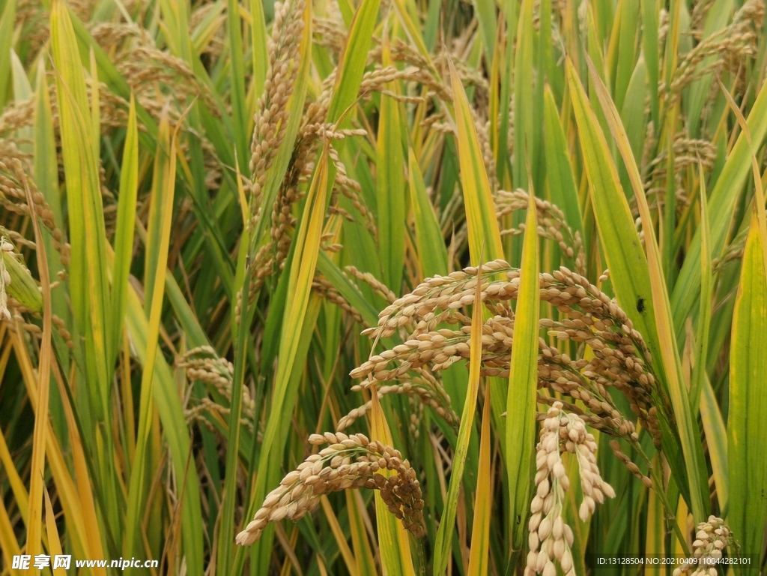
Give me the depth of the green blade of grass @ (x=635, y=271). (Unit: centimeters) Return JSON. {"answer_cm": 31.6}
I need the actual distance from the green leaf @ (x=523, y=384) to the green blade of grass @ (x=635, y=271), not the on-screen one. (Unit: centimeters) Return JSON. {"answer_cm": 6.4}
checking depth order, the spot at (x=82, y=444) or the green leaf @ (x=523, y=384) nearer the camera? Return JSON. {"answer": "green leaf @ (x=523, y=384)"}
the camera and the spot at (x=95, y=274) more than 20 centimetres apart? Return JSON. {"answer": true}
Need depth of the tan colored husk @ (x=498, y=339) from the camera. (Unit: centimeters) Return JSON. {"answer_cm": 30.3}
